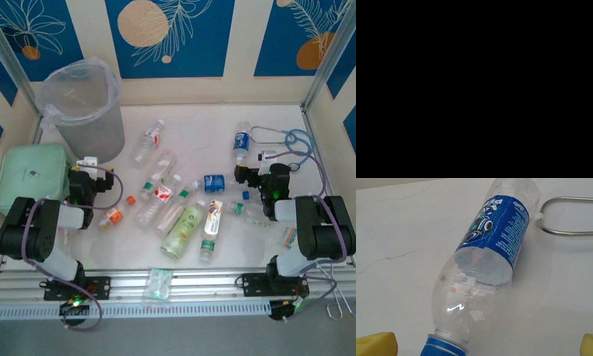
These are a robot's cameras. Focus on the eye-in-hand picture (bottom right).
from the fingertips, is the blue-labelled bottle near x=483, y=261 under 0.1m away yep
